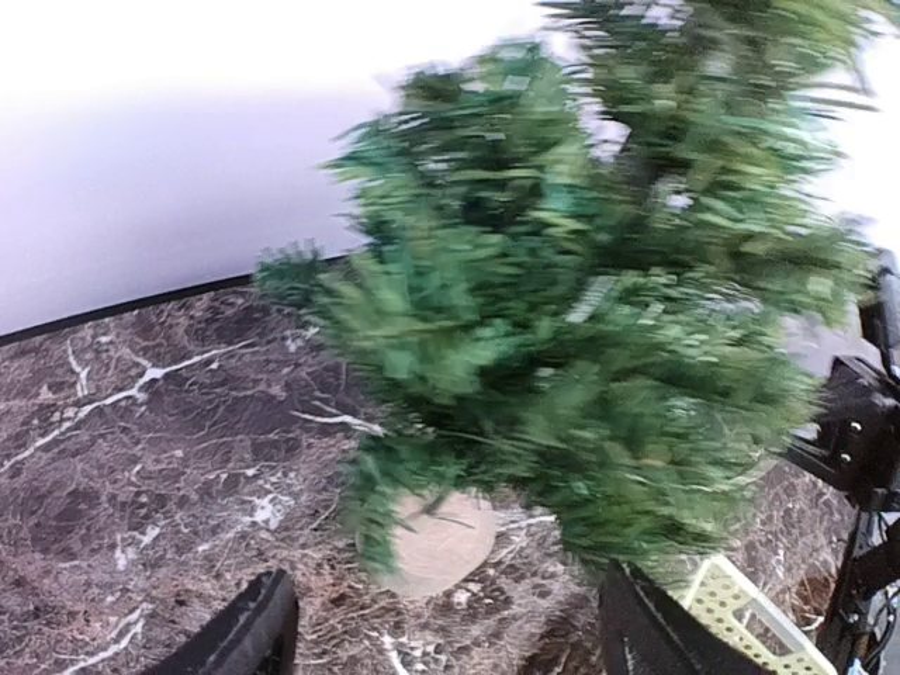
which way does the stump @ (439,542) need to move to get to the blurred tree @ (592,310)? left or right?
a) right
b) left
a)
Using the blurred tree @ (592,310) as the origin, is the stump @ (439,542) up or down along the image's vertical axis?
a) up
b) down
b)
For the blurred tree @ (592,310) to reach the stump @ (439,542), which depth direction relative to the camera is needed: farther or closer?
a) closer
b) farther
b)
